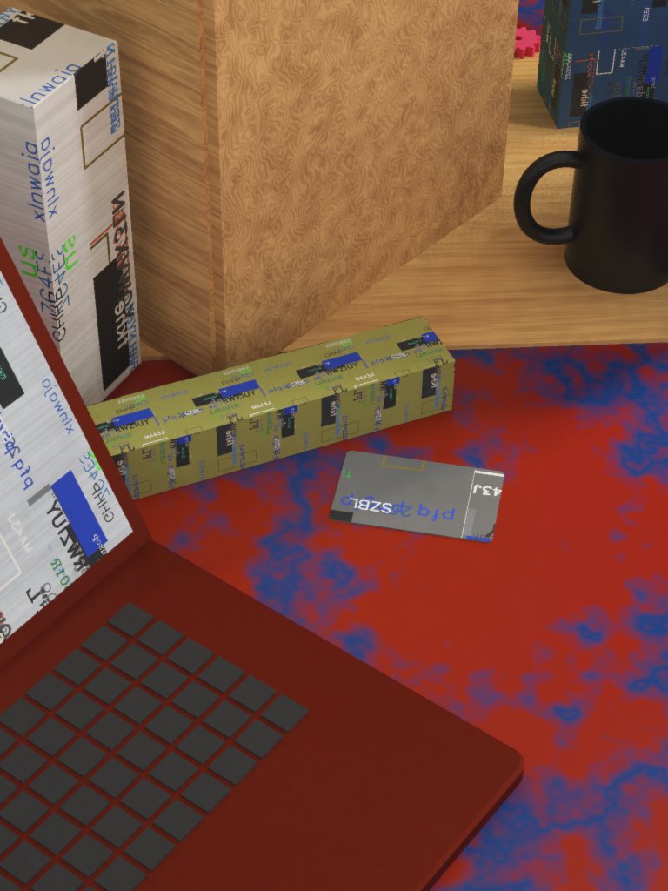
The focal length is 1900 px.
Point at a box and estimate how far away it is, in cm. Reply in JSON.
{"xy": [276, 406], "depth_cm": 100.1}
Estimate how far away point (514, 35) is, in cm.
112.2
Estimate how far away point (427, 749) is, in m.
0.867
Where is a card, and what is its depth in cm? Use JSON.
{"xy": [417, 496], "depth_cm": 100.5}
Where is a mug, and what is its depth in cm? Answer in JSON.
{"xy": [611, 197], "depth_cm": 108.8}
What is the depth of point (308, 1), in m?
0.954
